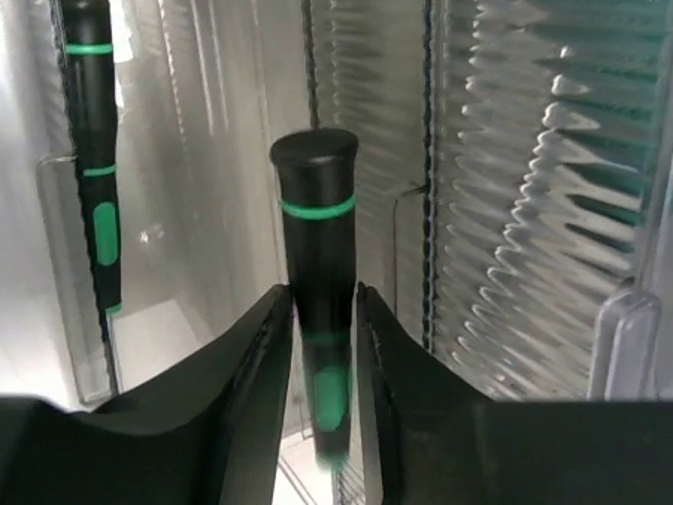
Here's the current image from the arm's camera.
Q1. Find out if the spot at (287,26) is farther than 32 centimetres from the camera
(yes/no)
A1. no

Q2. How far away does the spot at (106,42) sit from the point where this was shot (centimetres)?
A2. 15.7 centimetres

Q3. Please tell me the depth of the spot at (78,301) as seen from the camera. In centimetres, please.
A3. 20.4 centimetres

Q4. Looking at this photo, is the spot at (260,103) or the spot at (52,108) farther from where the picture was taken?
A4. the spot at (260,103)

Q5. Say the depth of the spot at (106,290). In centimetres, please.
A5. 19.1 centimetres

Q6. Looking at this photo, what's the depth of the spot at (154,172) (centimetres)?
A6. 20.2 centimetres

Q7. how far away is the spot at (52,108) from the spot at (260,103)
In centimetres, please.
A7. 6.9 centimetres

